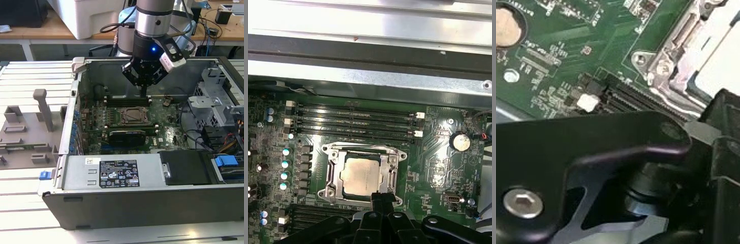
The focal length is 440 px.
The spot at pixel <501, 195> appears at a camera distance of 0.08m.
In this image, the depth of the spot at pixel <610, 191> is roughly 0.11m.
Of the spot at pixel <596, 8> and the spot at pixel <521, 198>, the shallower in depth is the spot at pixel <521, 198>.
